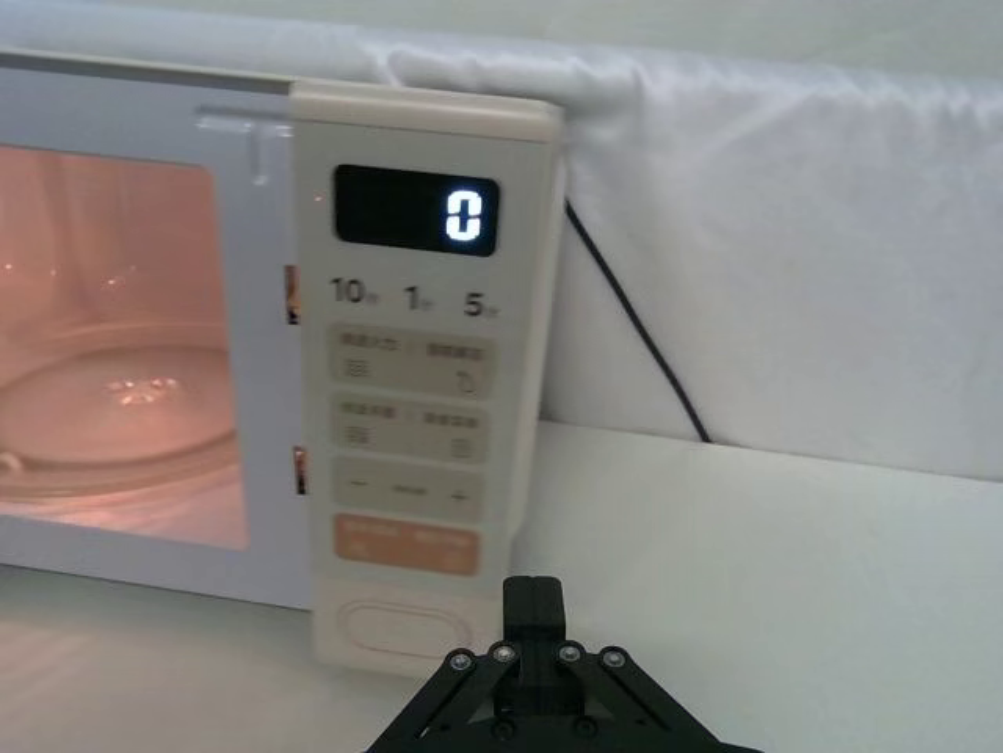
> will need to grip the display near (384,207), how wide is it
Reply in plain English.
For the display near (384,207), the width is 2.3 cm.
> Estimate the physical length of the display near (384,207) from the picture. Reply in plain English.
The real-world length of the display near (384,207) comes to approximately 5.1 cm.
> How far from the display near (384,207) is the button near (370,485)? Reply in plain English.
The distance from the button near (370,485) to the display near (384,207) is 10.3 cm.
> how big is the button near (370,485) lengthwise
Reply in plain English.
Measured along its longest side, the button near (370,485) is about 5.7 cm.
> For this photo, is the display near (384,207) or the button near (370,485) closer to the camera? Reply in plain English.
From the camera's viewpoint, the closer of the display near (384,207) and the button near (370,485) is the display.
